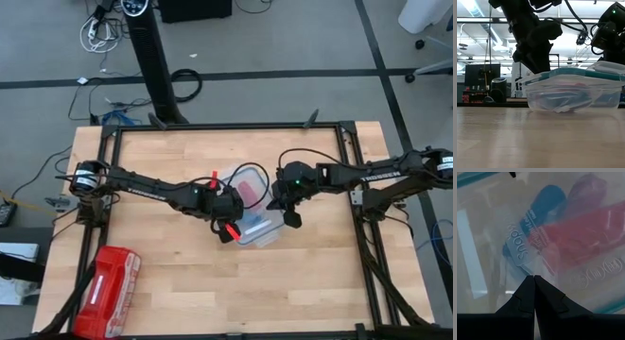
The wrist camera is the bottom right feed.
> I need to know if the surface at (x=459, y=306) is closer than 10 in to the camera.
yes
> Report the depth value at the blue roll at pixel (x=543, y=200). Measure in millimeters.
roughly 232 mm
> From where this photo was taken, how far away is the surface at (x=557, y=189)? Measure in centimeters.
roughly 23.8 cm
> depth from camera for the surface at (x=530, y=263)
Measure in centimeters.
roughly 19.1 cm
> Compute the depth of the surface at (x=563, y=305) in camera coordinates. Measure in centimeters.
roughly 6.6 cm
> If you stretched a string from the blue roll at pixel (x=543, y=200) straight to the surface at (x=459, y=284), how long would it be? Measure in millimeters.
roughly 171 mm
